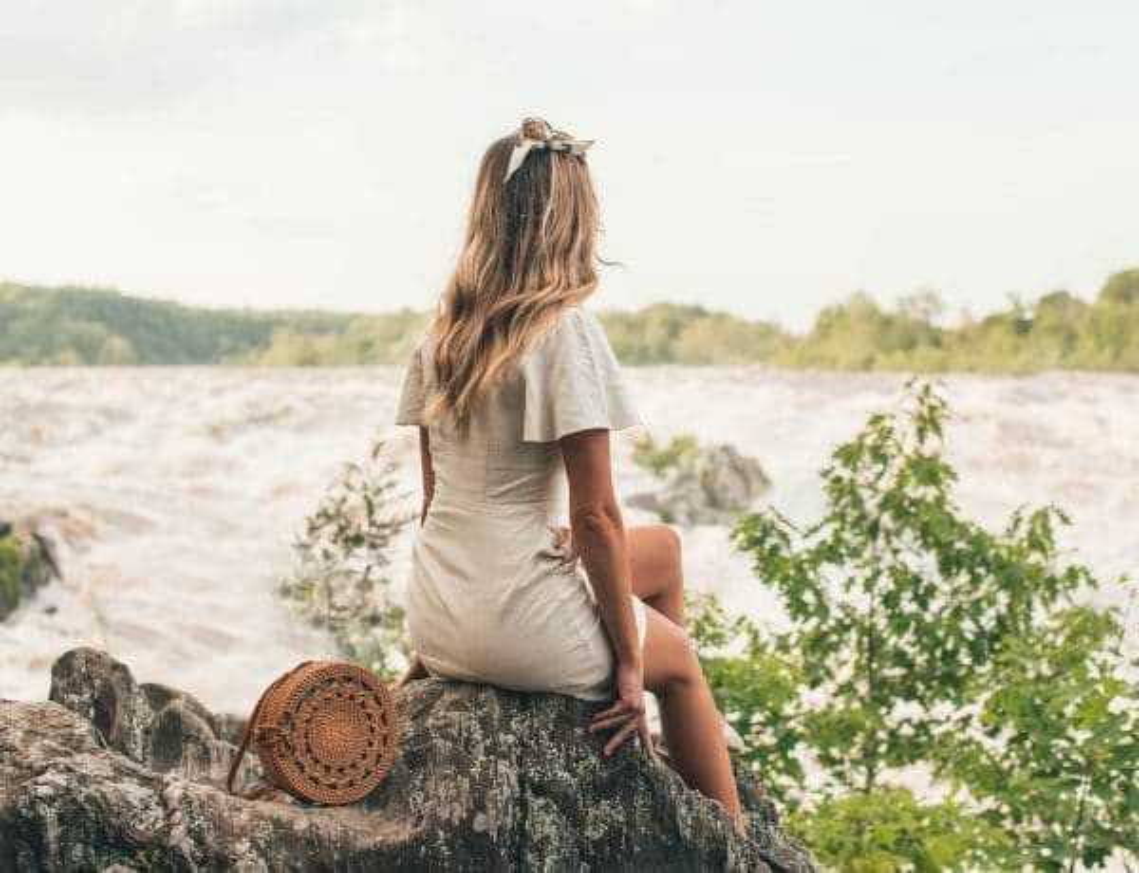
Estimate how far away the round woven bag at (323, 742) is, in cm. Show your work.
Opposite edges: (237, 749), (397, 748)
Real size ≈ 28.6 cm
Size in the image = √((397 − 237)² + (749 − 748)²) = 160 px
Focal length ≈ 1410 px
Depth = focal length × real size / size in the image = 1410 × 28.6 / 160 = 252.0 cm
